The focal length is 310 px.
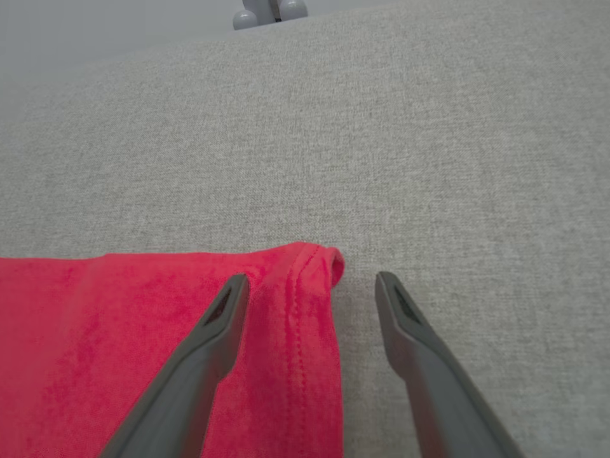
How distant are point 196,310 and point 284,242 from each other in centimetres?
4.4

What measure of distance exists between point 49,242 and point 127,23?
1.567ft

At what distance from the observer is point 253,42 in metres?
0.224

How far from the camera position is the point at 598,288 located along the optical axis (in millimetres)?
101

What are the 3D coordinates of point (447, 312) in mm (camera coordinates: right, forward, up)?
(49, 106, -29)

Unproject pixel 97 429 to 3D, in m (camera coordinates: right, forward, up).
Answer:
(-0.075, 0.106, -0.072)

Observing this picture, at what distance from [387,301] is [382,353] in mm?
25

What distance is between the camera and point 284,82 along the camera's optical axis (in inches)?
7.30

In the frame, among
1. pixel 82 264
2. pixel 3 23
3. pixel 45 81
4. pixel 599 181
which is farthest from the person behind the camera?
pixel 3 23

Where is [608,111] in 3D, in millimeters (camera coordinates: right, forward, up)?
(132, 135, 51)

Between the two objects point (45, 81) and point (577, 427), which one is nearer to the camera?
point (577, 427)

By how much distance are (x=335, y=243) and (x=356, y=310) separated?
1.12 inches

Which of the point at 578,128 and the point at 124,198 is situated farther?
the point at 124,198

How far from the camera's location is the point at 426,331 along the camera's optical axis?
78 millimetres

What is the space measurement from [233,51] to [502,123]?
174 mm

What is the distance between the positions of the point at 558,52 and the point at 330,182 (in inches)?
5.35

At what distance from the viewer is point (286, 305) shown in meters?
0.101

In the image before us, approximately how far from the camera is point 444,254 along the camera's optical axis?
0.116m

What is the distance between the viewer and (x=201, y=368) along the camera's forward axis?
70 millimetres

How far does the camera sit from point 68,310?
5.14 inches

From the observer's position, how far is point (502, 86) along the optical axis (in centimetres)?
15.2

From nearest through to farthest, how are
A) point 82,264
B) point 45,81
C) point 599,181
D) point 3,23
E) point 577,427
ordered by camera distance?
1. point 577,427
2. point 599,181
3. point 82,264
4. point 45,81
5. point 3,23

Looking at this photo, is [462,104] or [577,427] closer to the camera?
[577,427]
